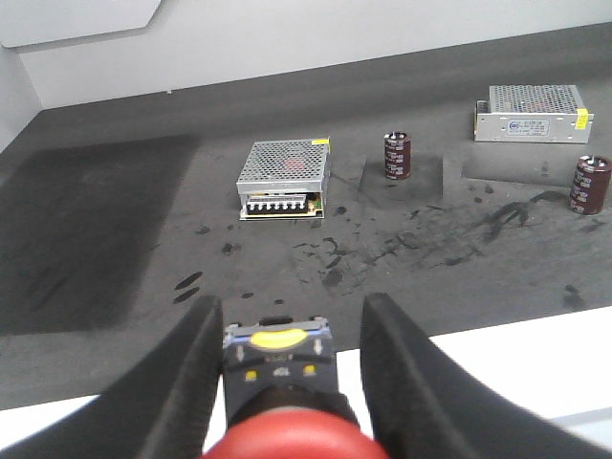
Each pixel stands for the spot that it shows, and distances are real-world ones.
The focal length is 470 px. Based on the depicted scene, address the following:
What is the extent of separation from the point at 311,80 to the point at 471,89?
29.8 centimetres

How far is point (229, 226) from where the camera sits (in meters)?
0.531

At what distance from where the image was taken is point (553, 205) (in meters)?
0.489

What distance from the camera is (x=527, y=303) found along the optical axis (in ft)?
1.264

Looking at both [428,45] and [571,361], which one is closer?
[571,361]

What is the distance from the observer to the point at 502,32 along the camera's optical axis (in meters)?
0.987

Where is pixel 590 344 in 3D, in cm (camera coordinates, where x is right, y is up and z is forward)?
(19.9, -9.1, 32.0)

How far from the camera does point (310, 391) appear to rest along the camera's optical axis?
0.097 metres

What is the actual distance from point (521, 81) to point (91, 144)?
2.337 feet

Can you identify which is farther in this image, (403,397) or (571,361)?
(571,361)

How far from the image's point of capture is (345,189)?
1.861 ft

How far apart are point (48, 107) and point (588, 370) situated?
1.013m

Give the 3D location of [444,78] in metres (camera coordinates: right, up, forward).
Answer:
(0.263, 0.228, 0.832)

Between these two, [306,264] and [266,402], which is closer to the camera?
[266,402]

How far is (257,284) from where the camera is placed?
0.444 meters

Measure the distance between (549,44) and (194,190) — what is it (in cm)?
74.9

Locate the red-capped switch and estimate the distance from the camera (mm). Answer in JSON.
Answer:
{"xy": [279, 359], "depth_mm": 104}

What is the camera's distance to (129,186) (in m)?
0.641
